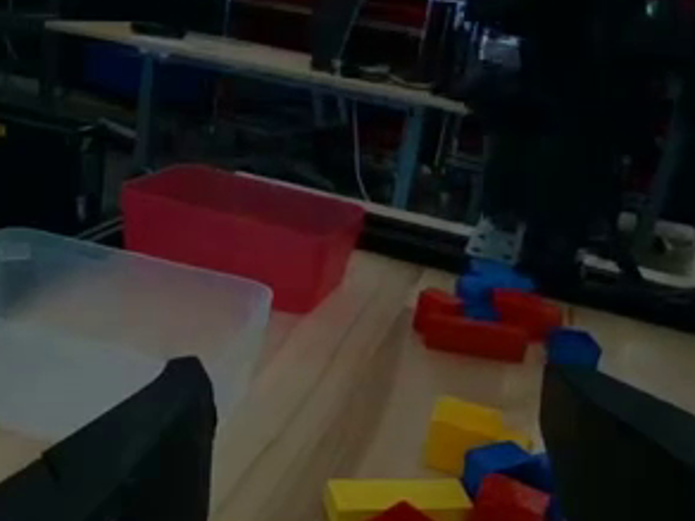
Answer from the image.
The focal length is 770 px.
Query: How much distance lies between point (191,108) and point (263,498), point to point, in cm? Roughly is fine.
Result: 307 cm
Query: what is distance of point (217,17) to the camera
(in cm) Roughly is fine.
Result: 347 cm
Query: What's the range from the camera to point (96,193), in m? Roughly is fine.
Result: 2.40 m
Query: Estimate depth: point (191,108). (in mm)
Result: 3288 mm
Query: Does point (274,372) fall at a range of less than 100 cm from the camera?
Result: Yes
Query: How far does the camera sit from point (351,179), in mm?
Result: 3192 mm
